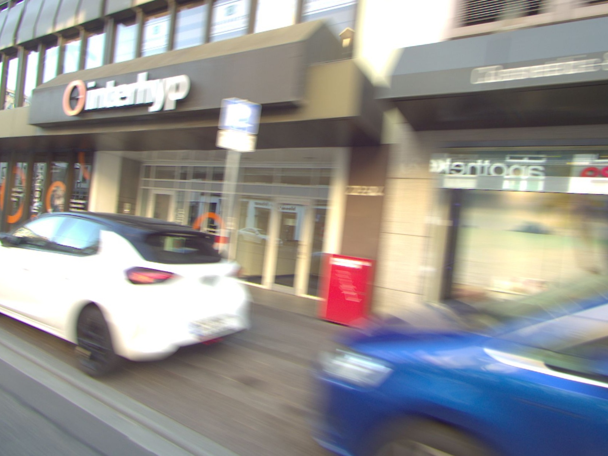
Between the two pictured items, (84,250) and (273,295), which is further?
(273,295)

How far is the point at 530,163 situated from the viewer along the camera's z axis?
5.76 meters

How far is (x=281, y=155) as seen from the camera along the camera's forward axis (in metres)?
7.75

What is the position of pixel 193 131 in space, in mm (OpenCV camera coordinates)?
(-1945, -1643, 6610)

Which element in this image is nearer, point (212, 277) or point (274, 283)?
point (212, 277)

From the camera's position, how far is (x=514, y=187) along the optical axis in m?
5.34

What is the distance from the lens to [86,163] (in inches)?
470

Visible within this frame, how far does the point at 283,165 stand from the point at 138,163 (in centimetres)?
524

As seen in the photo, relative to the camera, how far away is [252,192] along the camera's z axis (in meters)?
9.56

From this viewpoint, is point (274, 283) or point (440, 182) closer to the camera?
point (440, 182)

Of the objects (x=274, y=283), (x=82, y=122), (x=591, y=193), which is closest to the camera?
(x=591, y=193)

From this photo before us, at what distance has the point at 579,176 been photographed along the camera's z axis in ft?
17.8

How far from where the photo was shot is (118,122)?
7.48 m

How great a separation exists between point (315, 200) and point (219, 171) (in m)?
3.40

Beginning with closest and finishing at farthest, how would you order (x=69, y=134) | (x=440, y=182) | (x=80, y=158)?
(x=440, y=182)
(x=69, y=134)
(x=80, y=158)

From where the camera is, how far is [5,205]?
42.9 feet

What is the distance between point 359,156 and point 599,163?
331 cm

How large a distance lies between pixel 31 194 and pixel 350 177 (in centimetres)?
1159

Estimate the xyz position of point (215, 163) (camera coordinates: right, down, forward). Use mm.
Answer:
(-2408, -1663, 10131)

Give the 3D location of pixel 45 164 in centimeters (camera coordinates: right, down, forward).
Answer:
(-899, -212, 1279)

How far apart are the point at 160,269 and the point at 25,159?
13.5m

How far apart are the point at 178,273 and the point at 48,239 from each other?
5.19 feet

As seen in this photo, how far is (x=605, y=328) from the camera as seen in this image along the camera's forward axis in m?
1.62
